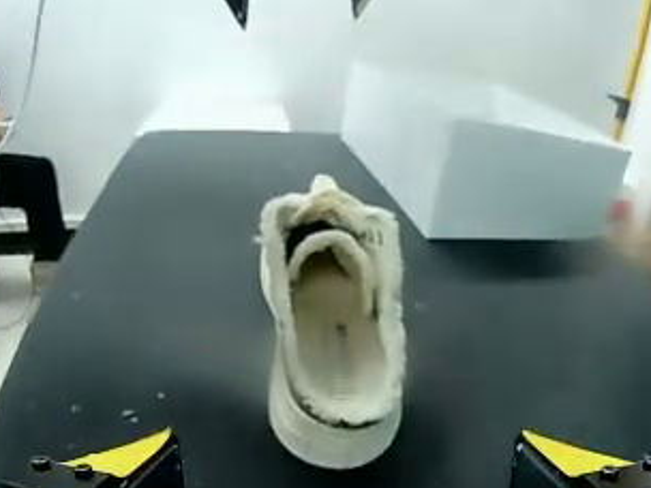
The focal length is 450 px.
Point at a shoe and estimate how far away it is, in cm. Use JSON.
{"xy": [332, 309], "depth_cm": 30.2}
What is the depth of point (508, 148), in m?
0.45
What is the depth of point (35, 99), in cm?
136.8
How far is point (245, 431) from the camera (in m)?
0.26
